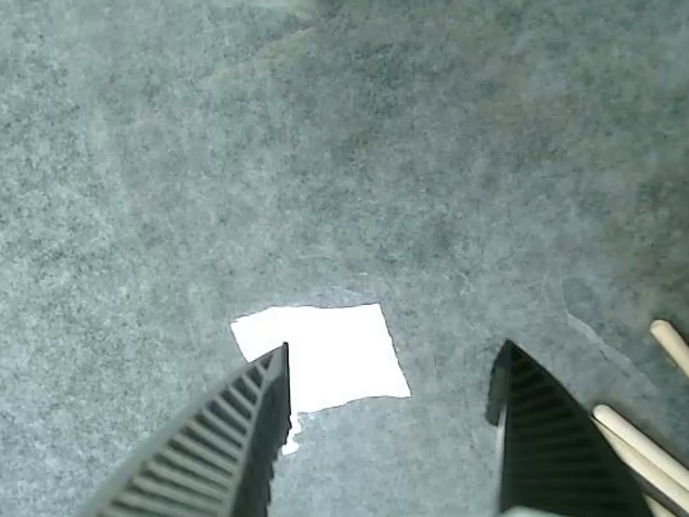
The camera is separated from point (380, 516) by eight inches.
The camera is separated from the white paper scrap at pixel (319, 355) by seven inches.
The camera is separated from point (73, 128) by seven inches.
The camera is separated from point (283, 242) by seven inches.
